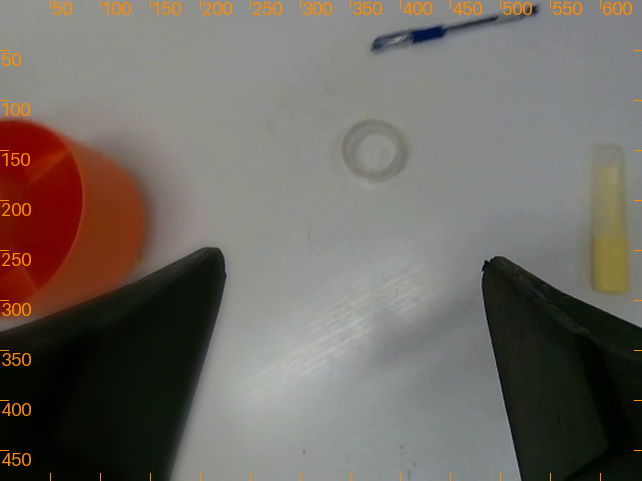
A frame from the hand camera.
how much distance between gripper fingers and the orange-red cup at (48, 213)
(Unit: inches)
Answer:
12 inches
